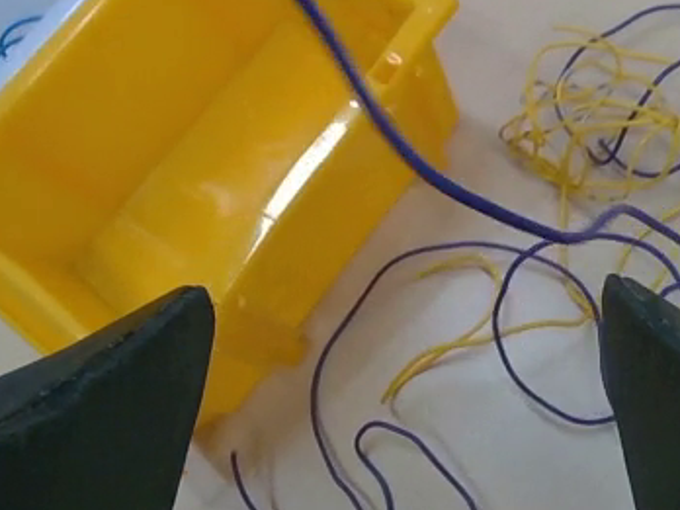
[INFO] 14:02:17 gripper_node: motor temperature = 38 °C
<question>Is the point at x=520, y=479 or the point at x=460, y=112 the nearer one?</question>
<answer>The point at x=520, y=479</answer>
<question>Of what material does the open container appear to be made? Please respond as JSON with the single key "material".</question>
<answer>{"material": "plastic"}</answer>
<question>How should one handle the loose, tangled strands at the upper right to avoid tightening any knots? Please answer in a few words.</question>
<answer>Loosen them gently, without pulling hard.</answer>
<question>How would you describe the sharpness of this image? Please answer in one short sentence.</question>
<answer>The image is somewhat soft, with little fine detail.</answer>
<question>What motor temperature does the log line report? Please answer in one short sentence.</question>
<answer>The log line reports a motor temperature of 38 °C.</answer>
